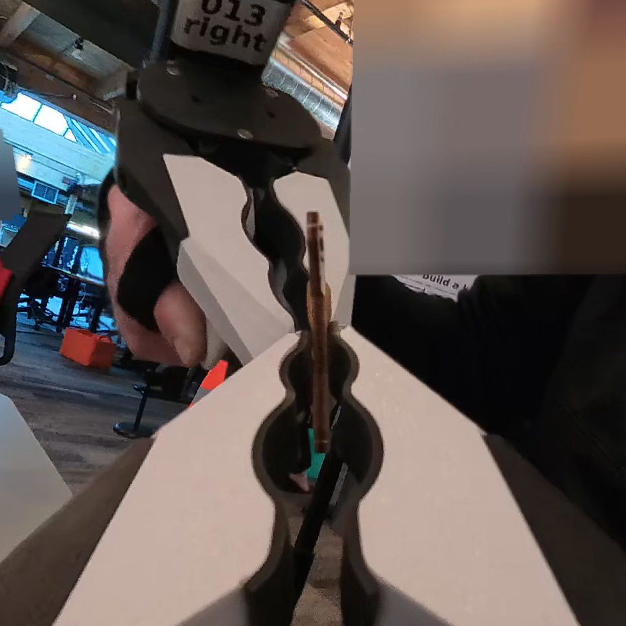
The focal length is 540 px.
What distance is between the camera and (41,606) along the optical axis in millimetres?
62

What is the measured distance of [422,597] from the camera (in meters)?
0.063

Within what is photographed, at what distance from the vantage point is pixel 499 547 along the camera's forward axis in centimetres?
7.0

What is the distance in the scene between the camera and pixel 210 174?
19.3 centimetres

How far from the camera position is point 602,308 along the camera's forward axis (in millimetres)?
345

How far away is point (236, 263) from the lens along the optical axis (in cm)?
16.7

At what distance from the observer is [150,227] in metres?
0.212

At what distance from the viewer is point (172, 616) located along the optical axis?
0.200 ft
